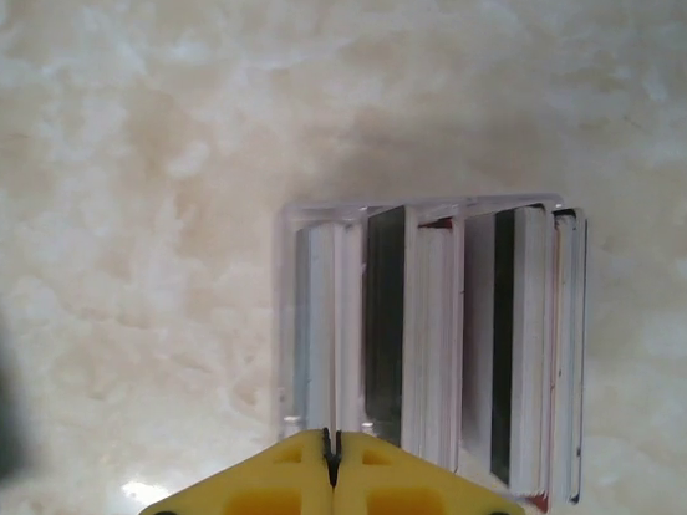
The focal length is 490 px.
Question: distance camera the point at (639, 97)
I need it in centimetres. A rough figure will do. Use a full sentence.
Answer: Measured from the camera, the point at (639, 97) is 21 centimetres away.

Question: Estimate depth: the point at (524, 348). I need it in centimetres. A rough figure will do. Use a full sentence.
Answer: The depth of the point at (524, 348) is 14 centimetres.

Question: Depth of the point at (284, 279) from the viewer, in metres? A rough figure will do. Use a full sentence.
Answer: Along the camera's viewing axis, the point at (284, 279) is 0.24 metres out.

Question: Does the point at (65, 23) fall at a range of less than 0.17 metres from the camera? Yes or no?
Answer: no

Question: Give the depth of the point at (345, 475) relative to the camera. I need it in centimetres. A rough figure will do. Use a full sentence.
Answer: The camera sees the point at (345, 475) at a depth of 7 centimetres.

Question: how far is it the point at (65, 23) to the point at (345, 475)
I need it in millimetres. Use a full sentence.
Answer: The direct distance between the point at (65, 23) and the point at (345, 475) works out to 292 millimetres.

